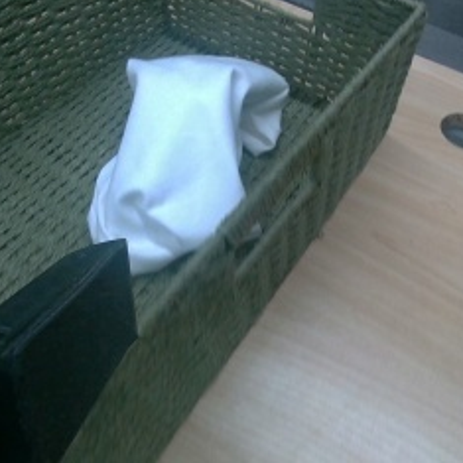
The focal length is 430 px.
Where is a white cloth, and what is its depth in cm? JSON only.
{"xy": [209, 101], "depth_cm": 27.8}
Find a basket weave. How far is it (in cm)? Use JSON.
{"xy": [2, 93], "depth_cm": 32.3}
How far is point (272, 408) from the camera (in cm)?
25.5
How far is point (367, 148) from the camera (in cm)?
34.4
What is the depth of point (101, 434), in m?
0.160
